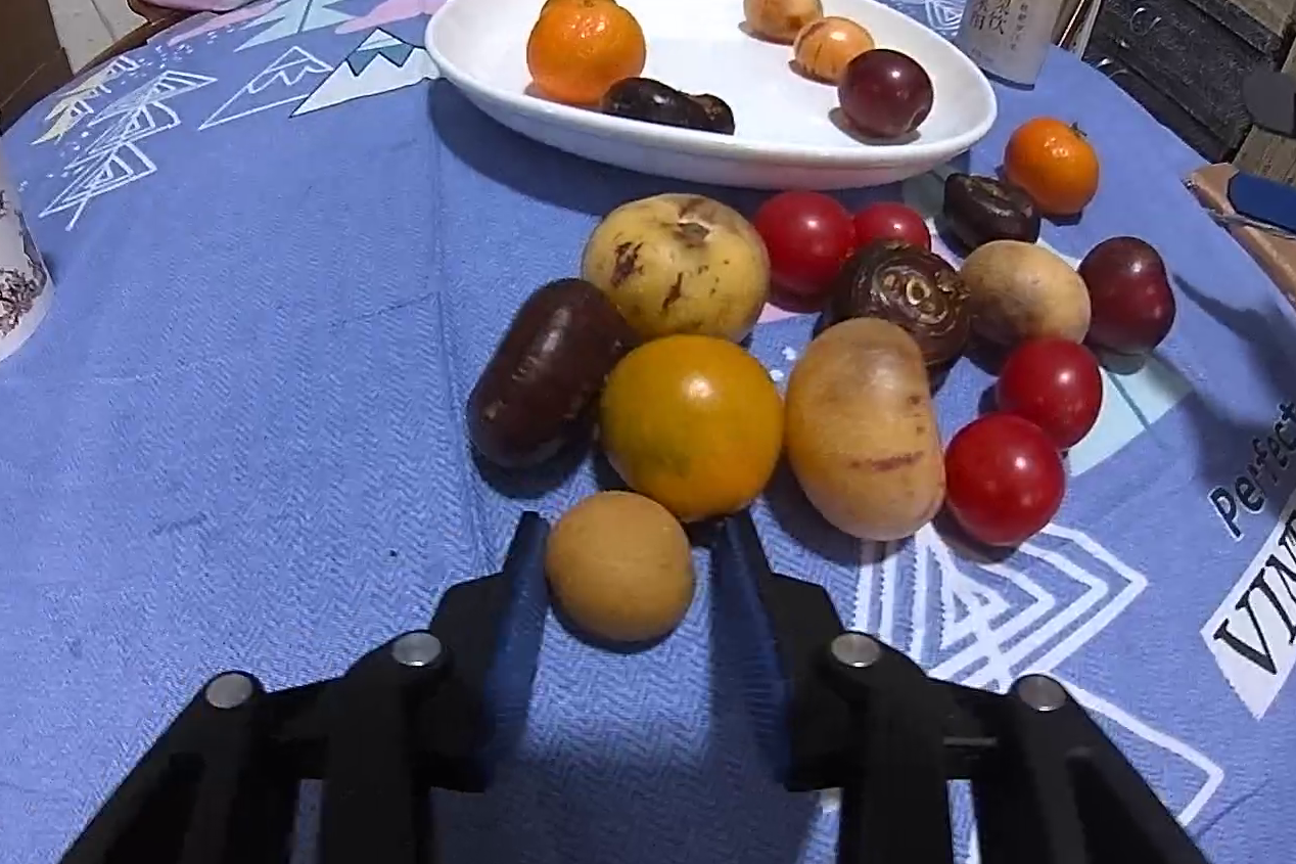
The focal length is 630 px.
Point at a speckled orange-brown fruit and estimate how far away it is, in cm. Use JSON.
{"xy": [617, 554], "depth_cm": 10.4}
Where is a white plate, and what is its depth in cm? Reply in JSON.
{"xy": [685, 1], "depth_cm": 31.9}
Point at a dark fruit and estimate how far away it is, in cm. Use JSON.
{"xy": [884, 93], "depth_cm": 21.1}
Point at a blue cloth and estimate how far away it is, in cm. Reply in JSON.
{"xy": [293, 245], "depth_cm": 18.8}
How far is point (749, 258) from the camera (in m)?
0.142
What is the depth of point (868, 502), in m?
0.111
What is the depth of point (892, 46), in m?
0.288
